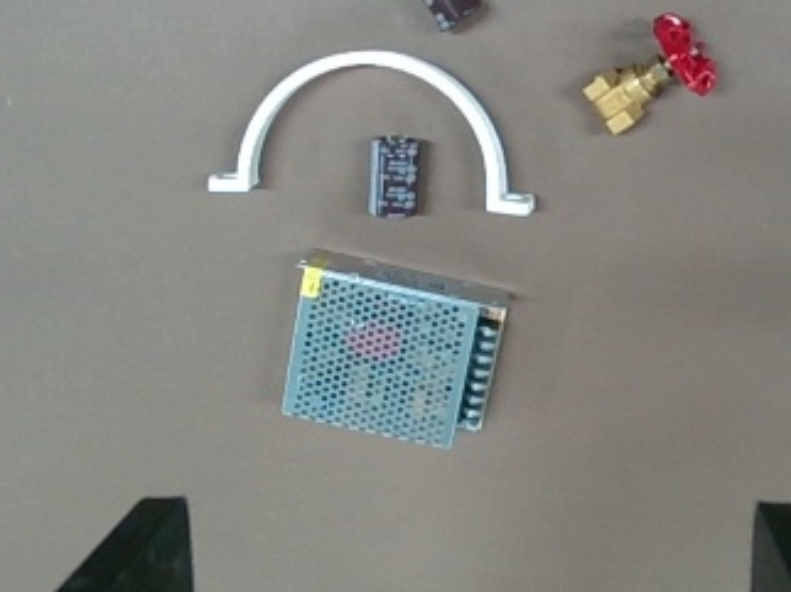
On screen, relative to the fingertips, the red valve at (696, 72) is higher.
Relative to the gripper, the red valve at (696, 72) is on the right.
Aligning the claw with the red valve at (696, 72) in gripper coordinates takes 0.10 m to the right and 0.10 m up.
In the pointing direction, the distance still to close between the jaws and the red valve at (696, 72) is 0.38 m.
